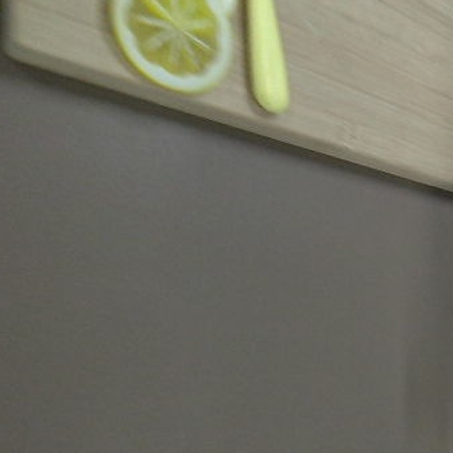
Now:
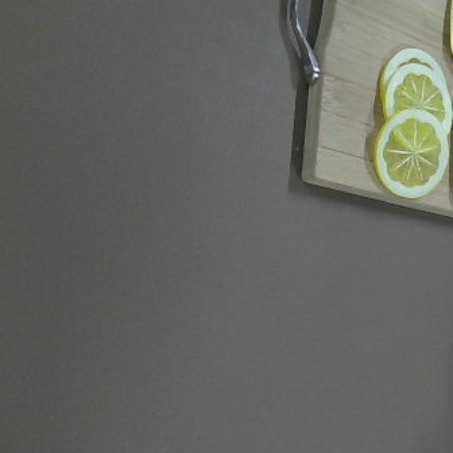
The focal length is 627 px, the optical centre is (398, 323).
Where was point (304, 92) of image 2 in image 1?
out of view
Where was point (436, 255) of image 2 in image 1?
[241, 181]
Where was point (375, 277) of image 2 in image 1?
[145, 201]
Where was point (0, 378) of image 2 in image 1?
out of view
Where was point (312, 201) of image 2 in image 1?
[27, 88]
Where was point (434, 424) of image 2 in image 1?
[259, 404]
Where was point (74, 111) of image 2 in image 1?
out of view
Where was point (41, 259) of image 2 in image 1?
out of view
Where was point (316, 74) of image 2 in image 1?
out of view
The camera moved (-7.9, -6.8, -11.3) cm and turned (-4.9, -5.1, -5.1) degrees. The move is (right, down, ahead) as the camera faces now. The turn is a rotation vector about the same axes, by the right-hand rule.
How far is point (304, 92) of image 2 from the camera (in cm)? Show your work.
Match in image 1: out of view, so can't triangulate
Estimated depth: about 39.5 cm
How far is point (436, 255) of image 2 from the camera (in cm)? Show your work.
Match in image 1: (241, 181)
Lens distortion: small
Corrected for the turn = (241, 181) rotated by (4.9, 5.1, 5.1) degrees = (312, 115)
Shift in y = 115 - 255 = -140 px
Pixels from centre = 115 - 323 = -208 px
Depth = (focal length * move down - pixels from centre * move ahead) / shift = (627 * (-6.8) - (-208) * (-11.3)) / (-140) = (-4263.6 - 2350.4) / (-140) = -6614 / (-140) = 47.2 cm
